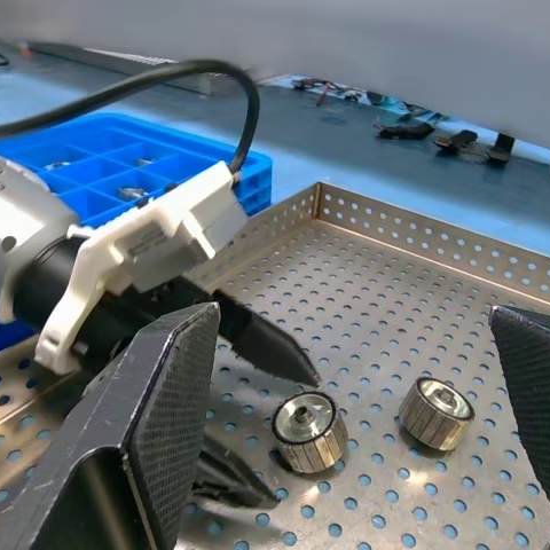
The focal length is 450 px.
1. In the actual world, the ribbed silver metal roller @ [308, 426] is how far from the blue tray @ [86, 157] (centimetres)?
approx 38.8 centimetres
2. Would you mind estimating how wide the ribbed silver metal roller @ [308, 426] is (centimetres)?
Probably around 3.3 centimetres.
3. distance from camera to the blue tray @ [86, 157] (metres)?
Depth: 0.470 metres.
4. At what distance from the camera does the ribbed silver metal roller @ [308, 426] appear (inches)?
8.8 inches, roughly.
